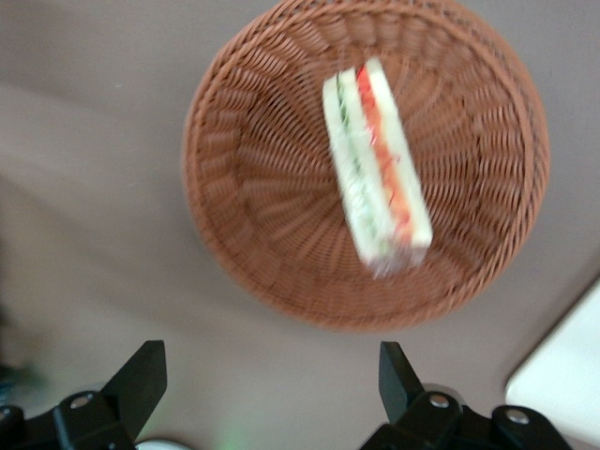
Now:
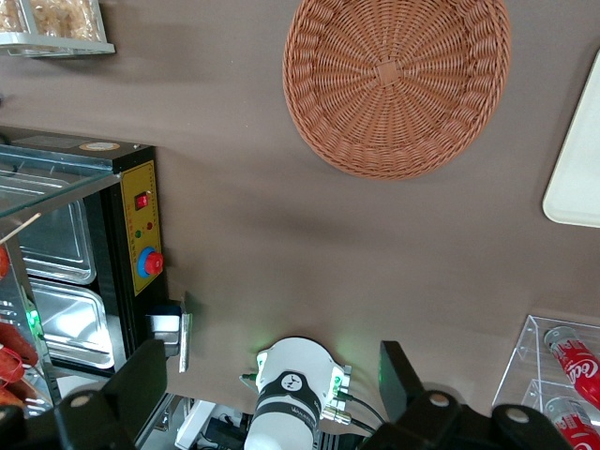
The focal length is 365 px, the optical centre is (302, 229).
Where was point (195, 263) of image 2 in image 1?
[41, 332]
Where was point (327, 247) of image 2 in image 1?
[224, 359]
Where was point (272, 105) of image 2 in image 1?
[173, 166]
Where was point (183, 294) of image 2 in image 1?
[25, 362]
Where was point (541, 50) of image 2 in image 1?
[570, 208]
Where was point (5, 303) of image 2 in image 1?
out of view
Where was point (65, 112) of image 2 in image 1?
out of view
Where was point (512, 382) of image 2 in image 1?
out of view
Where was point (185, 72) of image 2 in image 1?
[40, 78]
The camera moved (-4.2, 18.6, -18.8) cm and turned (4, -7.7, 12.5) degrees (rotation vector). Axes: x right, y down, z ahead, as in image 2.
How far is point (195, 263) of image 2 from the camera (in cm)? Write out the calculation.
Same point in image 1: (41, 332)
Lens distortion: small
With the camera's turn undone = (41, 332) rotated by (-4, 7.7, -12.5) degrees = (132, 397)
Parallax in y = 397 - 263 = 134 px
Pixels from centre = 397 - 229 = 168 px
Depth = (focal length × move down - pixels from centre × move ahead) / parallax = (365 × 18.6 - 168 × (-18.8)) / 134 = (6789 - (-3158.4)) / 134 = 9947.4 / 134 = 74.2 cm
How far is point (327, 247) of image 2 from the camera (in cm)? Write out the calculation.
Same point in image 1: (224, 359)
Lens distortion: small
With the camera's turn undone = (224, 359) rotated by (-4, 7.7, -12.5) degrees = (305, 395)
Parallax in y = 395 - 247 = 148 px
Pixels from centre = 395 - 229 = 166 px
Depth = (focal length × move down - pixels from centre × move ahead) / parallax = (365 × 18.6 - 166 × (-18.8)) / 148 = (6789 - (-3120.8)) / 148 = 9909.8 / 148 = 67.0 cm
